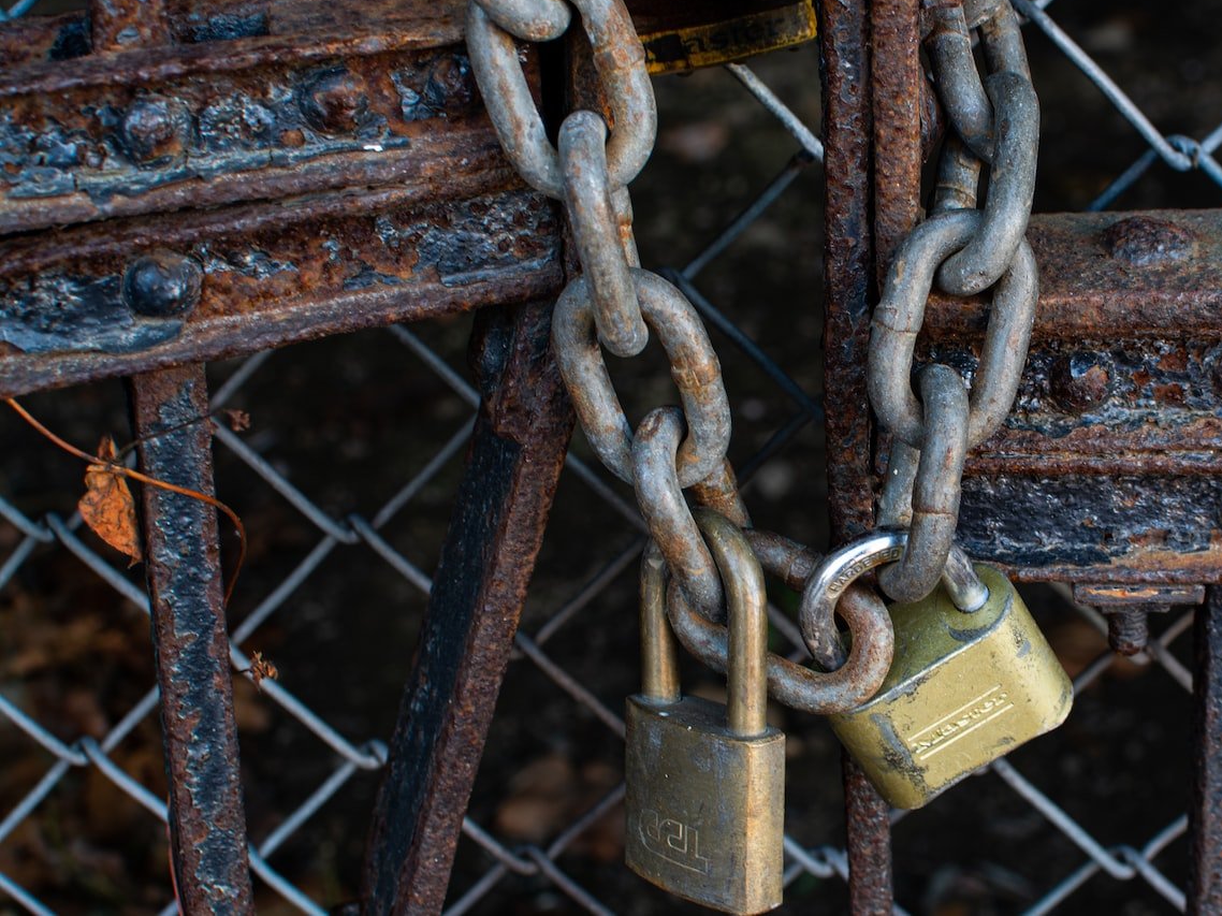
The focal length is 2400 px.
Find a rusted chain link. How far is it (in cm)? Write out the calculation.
Position in the image: (782, 670)
Opposite edges: (678, 579), (882, 681)
Apparent span = sqrt((882 - 678)**2 + (681 - 579)**2) = 228 px
Physical span ~ 5.3 cm
Depth = focal length * physical span / apparent span = 2400 * 5.3 / 228 = 55.8 cm
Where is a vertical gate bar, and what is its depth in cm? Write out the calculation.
Position in the image: (471, 612)
Opposite edges: (399, 911), (543, 303)
Apparent span = sqrt((543 - 399)**2 + (911 - 303)**2) = 625 px
Physical span ~ 15.8 cm
Depth = focal length * physical span / apparent span = 2400 * 15.8 / 625 = 60.7 cm
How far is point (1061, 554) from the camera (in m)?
0.60
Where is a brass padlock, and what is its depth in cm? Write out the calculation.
Position in the image: (707, 752)
Opposite edges: (703, 510), (710, 906)
Apparent span = sqrt((710 - 703)**2 + (906 - 510)**2) = 396 px
Physical span ~ 9.3 cm
Depth = focal length * physical span / apparent span = 2400 * 9.3 / 396 = 56.4 cm
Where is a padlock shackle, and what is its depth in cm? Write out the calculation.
Position in the image: (741, 622)
Opposite edges: (726, 518), (756, 736)
Apparent span = sqrt((756 - 726)**2 + (736 - 518)**2) = 220 px
Physical span ~ 5.0 cm
Depth = focal length * physical span / apparent span = 2400 * 5.0 / 220 = 54.5 cm
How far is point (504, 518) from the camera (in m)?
0.59
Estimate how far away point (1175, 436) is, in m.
0.58
